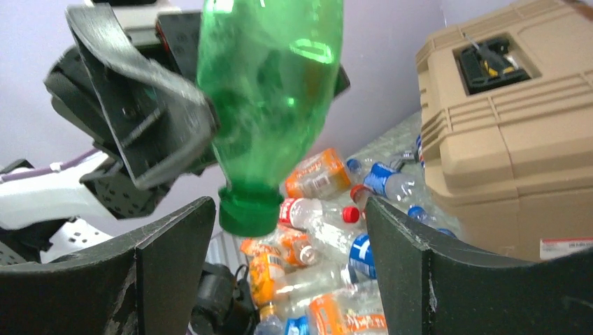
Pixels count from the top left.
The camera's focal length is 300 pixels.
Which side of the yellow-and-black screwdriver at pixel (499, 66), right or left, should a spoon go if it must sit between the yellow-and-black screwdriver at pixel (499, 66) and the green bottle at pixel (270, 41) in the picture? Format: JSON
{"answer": "left"}
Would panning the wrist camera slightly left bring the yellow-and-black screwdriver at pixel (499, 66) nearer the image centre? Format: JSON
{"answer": "no"}
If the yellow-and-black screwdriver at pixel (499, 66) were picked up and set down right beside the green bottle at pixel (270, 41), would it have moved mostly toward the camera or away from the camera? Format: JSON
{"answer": "toward the camera"}
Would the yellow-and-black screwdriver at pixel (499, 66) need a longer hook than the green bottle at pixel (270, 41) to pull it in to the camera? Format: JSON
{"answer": "yes"}
